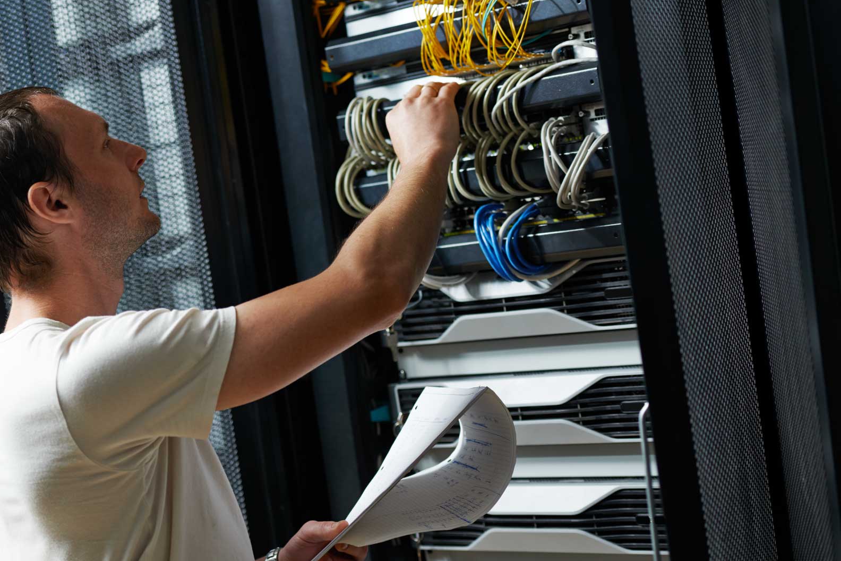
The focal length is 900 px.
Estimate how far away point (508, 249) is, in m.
1.452
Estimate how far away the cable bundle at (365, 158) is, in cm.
154.2
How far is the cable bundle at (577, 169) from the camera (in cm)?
135.7
